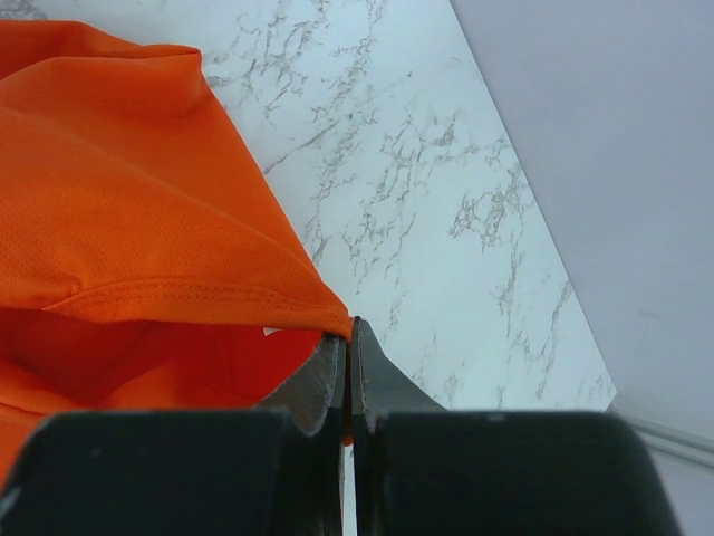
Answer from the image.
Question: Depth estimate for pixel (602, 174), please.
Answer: 44 centimetres

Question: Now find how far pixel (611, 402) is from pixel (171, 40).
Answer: 70 centimetres

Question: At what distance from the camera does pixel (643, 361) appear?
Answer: 55 centimetres

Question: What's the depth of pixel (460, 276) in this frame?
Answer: 45 centimetres

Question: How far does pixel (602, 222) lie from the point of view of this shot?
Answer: 47 centimetres

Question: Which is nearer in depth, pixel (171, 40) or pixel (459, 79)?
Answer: pixel (171, 40)

